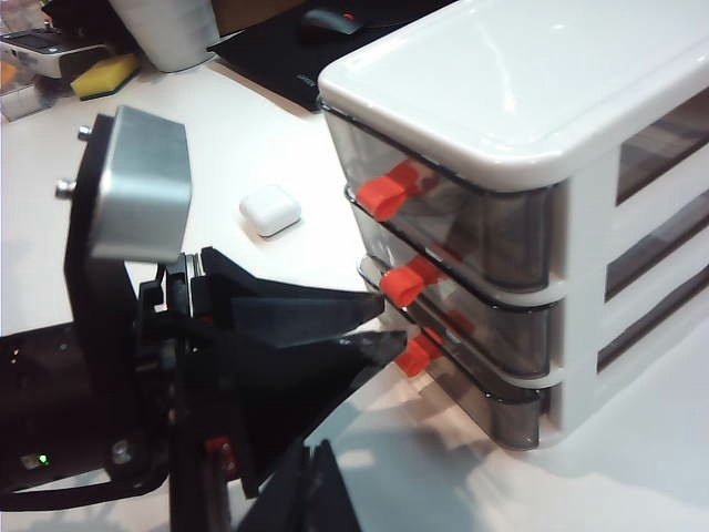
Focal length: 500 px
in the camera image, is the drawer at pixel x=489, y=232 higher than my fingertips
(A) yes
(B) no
A
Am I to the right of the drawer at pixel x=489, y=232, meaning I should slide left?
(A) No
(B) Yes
A
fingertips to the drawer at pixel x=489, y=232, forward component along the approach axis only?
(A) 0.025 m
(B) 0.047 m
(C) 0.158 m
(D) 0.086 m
D
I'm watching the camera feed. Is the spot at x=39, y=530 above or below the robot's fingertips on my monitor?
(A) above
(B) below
B
